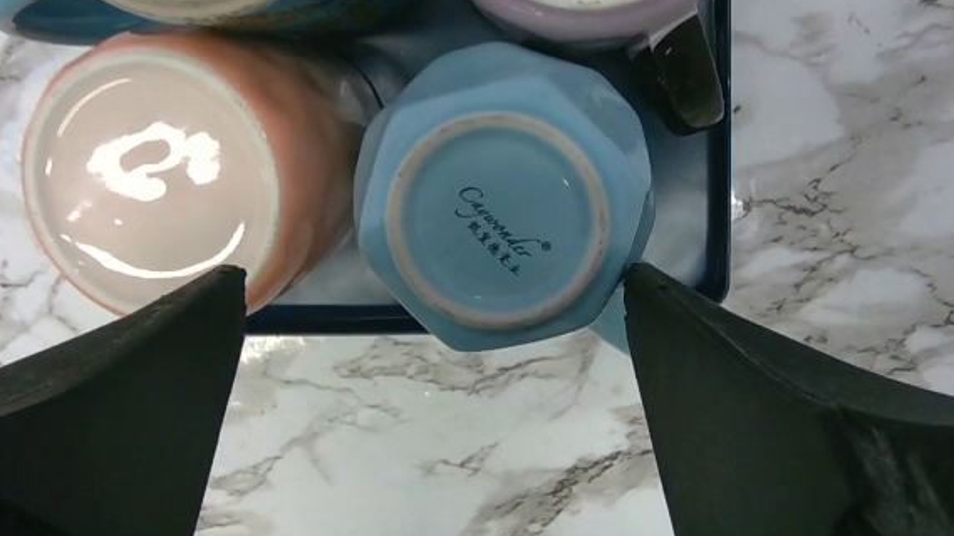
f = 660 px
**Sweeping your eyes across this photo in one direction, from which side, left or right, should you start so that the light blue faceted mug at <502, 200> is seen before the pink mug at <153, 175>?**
right

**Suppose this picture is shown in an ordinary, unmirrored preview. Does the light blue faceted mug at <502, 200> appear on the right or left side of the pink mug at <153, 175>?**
right

